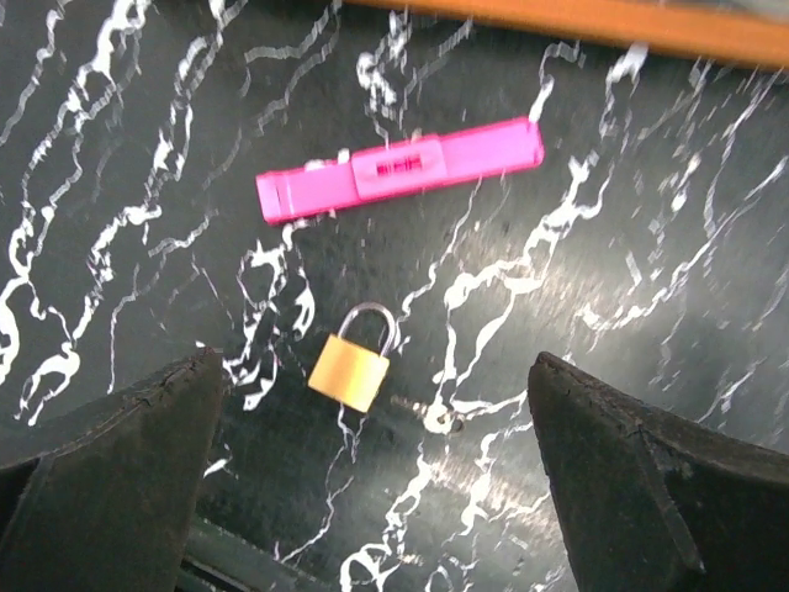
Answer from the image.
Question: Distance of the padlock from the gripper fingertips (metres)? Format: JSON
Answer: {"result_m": 0.146}

